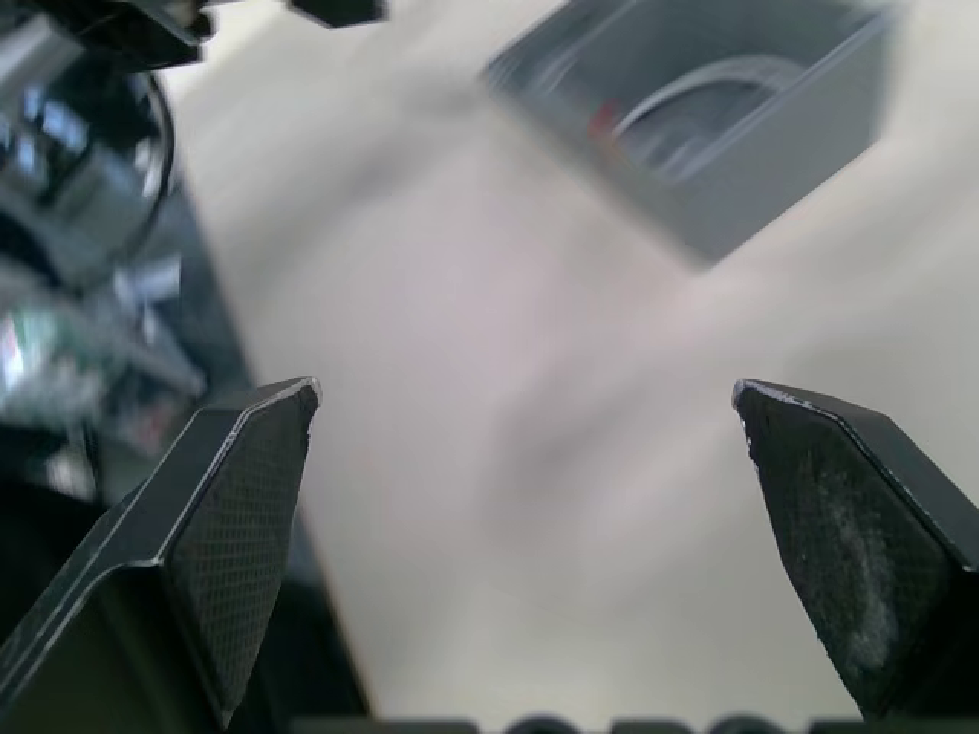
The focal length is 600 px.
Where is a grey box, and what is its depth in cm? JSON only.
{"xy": [600, 52], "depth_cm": 24.4}
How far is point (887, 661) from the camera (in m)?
0.07
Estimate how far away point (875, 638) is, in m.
0.07
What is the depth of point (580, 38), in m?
0.24
